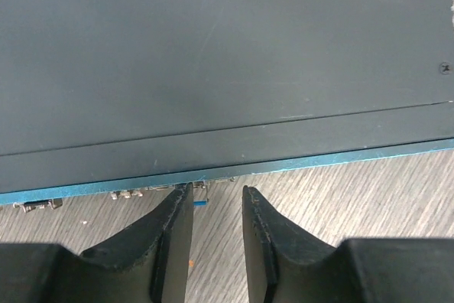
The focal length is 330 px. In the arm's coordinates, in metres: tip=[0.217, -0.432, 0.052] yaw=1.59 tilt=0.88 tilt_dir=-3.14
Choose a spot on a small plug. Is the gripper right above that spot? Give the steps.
Small plug: pixel (201, 190)
Where the gripper would land: (215, 184)
Gap right in the image ≈ -0.008 m
Gap up in the image ≈ -0.003 m
Image right, in the arm's axes = (cos(yaw), sin(yaw)) = (cos(1.59), sin(1.59)) = (-0.019, 1.000)
Image up, in the arm's axes = (-sin(yaw), cos(yaw)) = (-1.000, -0.019)
Move = gap right × image right + gap up × image up = -0.008 × (-0.019, 1.000) + (-0.003) × (-1.000, -0.019) = (0.003, -0.008) m
New position = tip + move = (0.217, -0.432) + (0.003, -0.008) = (0.220, -0.440) m
Length of the move = √(0.003² + (-0.008)²) = 0.009 m
Lined up (within 0.02 m)? 0.009 < 0.02, so yes
